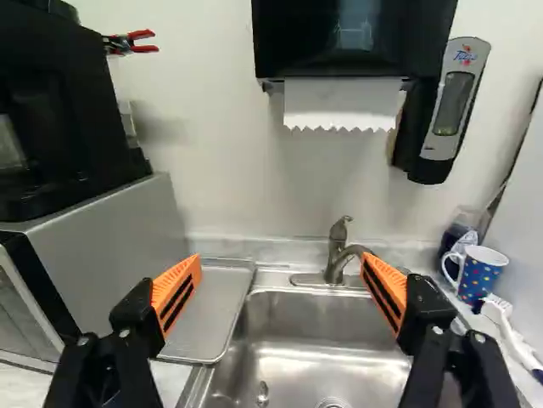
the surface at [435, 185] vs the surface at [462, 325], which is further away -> The surface at [435, 185], by depth.
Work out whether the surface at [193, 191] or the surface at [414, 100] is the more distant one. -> Looks like the surface at [193, 191].
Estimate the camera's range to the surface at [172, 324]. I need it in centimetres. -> Somewhere near 13.6 cm.
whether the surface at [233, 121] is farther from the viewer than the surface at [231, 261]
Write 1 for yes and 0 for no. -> 0
